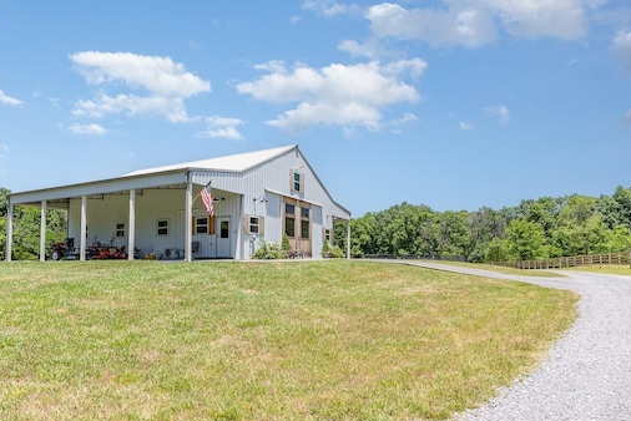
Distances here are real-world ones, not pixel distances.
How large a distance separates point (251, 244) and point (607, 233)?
180ft

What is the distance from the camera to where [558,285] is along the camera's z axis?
14858 mm

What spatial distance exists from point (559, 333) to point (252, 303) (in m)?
5.50

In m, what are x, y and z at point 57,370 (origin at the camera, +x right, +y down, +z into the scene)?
(-3.09, 1.92, 5.53)

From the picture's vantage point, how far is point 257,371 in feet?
18.6

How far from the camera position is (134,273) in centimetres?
1293

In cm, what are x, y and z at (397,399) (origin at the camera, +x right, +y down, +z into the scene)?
(82, 191, 484)

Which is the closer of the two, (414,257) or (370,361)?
(370,361)

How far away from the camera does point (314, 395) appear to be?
4.90 metres

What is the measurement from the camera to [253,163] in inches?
825

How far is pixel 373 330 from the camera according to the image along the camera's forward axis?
7.98 m

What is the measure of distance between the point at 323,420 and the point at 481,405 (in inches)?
65.1

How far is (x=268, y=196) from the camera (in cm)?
2108

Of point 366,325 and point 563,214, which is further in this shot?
point 563,214

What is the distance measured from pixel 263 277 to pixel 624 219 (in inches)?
3132

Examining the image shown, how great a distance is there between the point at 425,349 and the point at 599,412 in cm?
250

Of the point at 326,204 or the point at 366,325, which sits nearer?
the point at 366,325

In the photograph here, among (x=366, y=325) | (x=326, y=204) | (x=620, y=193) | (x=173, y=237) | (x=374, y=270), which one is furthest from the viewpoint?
(x=620, y=193)

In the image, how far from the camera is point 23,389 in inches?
194

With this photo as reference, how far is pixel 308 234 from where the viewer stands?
24269mm

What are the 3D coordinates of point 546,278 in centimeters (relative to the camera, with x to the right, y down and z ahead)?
(848, 251, 1799)

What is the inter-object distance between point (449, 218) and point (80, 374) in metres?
69.3

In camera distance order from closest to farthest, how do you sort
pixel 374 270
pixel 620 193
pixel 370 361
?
pixel 370 361 → pixel 374 270 → pixel 620 193
